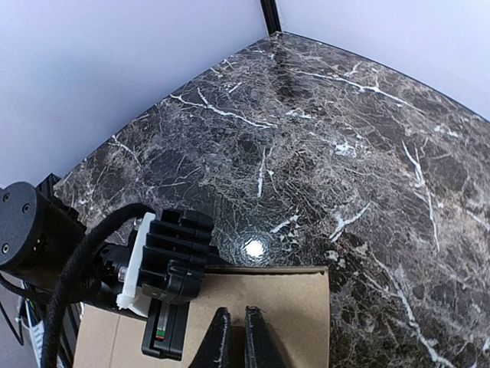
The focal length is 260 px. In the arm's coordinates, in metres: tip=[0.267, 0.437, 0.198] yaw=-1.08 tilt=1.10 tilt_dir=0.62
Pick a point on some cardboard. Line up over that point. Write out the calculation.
Cardboard: pixel (292, 295)
Spot straight below the gripper: (284, 338)
Error right in the picture ~ 0.020 m
Error up in the picture ~ 0.008 m
Picture right, in the arm's axes = (cos(yaw), sin(yaw)) = (cos(-1.08), sin(-1.08)) = (0.471, -0.882)
Picture up, in the arm's axes = (-sin(yaw), cos(yaw)) = (0.882, 0.471)
Move = error right * picture right + error up * picture up = 0.020 * (0.471, -0.882) + 0.008 * (0.882, 0.471) = (0.016, -0.014) m
New position = tip + move = (0.267, 0.437) + (0.016, -0.014) = (0.283, 0.423) m
Length of the move = sqrt(0.016**2 + (-0.014)**2) = 0.021 m
Already lined up (within 0.02 m)? 0.021 >= 0.02, so no
